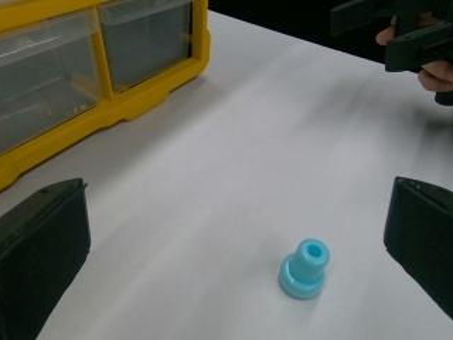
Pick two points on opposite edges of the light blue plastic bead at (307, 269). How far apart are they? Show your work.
Physical size ~ 2.4 cm
Endpoints: (282, 263), (322, 273)
Size in pixels = sqrt((322 - 282)**2 + (273 - 263)**2) = 41 px
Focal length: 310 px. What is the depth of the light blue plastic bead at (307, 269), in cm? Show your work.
Depth = focal length * physical size / size in pixels = 310 * 2.4 / 41 = 18.1 cm
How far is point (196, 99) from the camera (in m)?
0.34
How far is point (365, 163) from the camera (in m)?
0.28
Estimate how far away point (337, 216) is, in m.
0.23
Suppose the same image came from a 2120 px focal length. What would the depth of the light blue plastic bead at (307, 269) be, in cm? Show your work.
Depth = focal length * physical size / size in pixels = 2120 * 2.4 / 41 = 124.1 cm
